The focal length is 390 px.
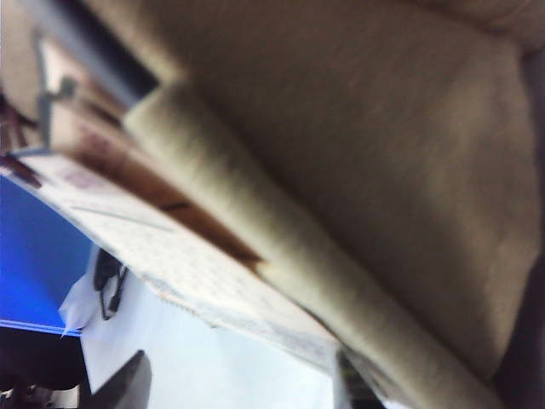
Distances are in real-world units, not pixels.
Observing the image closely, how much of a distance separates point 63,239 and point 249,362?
0.495 m

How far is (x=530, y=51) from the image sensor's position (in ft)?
0.417

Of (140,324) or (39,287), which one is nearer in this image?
(140,324)

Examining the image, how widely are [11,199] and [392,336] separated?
0.621 metres

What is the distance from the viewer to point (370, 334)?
0.081m

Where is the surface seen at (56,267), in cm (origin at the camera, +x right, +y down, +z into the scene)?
(-33.6, 9.7, 59.2)

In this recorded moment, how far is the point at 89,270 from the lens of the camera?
1.801 feet

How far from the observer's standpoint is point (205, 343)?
0.258 m

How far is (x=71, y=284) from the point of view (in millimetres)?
605

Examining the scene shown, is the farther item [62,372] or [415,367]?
[62,372]

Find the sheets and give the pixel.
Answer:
(197, 273)

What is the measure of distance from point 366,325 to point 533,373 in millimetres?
56

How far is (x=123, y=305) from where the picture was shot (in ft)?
1.483

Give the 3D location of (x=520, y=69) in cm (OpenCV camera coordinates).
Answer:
(8.1, -4.4, 12.9)

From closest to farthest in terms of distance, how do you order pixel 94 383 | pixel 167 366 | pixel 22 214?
1. pixel 167 366
2. pixel 94 383
3. pixel 22 214

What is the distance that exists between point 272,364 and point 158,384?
15.2 cm

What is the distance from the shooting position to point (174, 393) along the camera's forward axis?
10.81 inches

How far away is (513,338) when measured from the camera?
108mm

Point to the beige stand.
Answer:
(358, 169)
